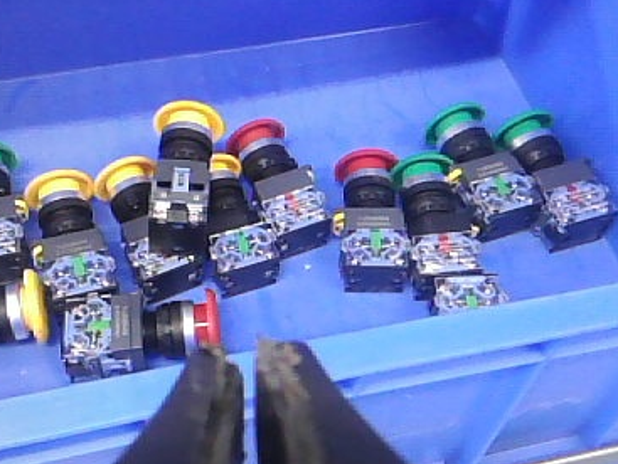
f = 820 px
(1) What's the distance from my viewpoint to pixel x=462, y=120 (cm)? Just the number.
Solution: 49.2
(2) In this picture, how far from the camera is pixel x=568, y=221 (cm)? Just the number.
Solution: 45.7
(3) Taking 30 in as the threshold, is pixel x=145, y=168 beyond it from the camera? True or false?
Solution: False
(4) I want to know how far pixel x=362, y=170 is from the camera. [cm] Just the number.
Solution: 46.7
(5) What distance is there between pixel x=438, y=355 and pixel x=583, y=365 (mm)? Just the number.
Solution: 84
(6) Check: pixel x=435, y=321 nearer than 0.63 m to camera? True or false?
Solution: True
